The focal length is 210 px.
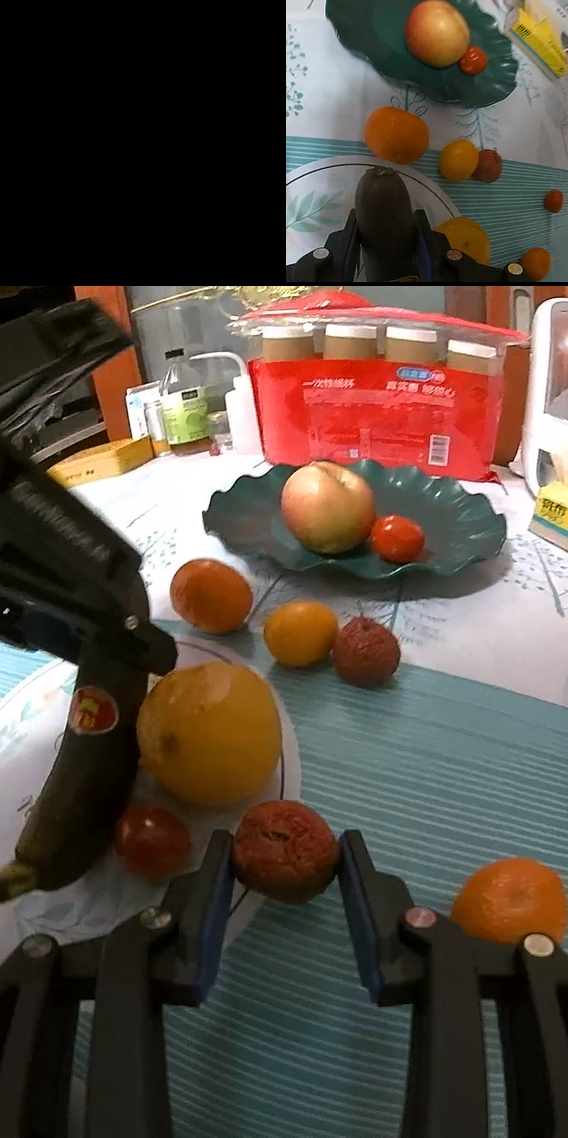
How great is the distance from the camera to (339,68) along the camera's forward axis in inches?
6.50

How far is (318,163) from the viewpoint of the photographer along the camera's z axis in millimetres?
134

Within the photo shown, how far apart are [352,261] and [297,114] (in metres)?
0.121

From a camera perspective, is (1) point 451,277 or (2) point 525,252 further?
(2) point 525,252

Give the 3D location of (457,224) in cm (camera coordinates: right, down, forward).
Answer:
(2.2, 5.5, 12.9)

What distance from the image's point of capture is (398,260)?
92mm

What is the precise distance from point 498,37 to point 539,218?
0.825 ft

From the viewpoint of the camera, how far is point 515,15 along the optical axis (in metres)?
0.308

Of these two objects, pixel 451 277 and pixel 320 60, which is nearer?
pixel 451 277

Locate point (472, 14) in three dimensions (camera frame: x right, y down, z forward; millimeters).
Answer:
(80, -198, 272)

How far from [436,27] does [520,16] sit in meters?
0.245

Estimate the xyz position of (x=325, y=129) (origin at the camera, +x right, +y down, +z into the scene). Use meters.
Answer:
(-0.077, -0.010, 0.144)

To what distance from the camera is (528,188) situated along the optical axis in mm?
222

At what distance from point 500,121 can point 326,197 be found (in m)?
0.198

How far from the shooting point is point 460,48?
0.171m

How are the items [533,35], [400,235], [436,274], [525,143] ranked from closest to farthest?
1. [436,274]
2. [400,235]
3. [525,143]
4. [533,35]

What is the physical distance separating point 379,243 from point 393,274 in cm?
2.1

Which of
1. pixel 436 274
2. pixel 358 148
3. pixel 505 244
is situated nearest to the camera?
pixel 436 274

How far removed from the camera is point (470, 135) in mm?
203

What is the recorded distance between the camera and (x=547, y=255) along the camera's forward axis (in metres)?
0.171

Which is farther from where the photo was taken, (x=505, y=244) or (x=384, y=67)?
(x=505, y=244)

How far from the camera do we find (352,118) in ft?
0.513

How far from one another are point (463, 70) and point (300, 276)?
223 millimetres
